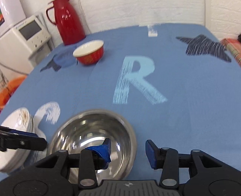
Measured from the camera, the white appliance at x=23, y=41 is 608 mm away.
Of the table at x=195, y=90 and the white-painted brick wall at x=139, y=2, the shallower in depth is the table.
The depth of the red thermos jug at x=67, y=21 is 637 mm.
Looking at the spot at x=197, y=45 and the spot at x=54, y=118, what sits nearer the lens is the spot at x=54, y=118.
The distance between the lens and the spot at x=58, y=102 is 357 mm.
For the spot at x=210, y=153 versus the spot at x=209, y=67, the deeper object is the spot at x=209, y=67.
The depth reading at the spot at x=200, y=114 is 231 mm.
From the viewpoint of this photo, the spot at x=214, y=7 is 500 mm away.
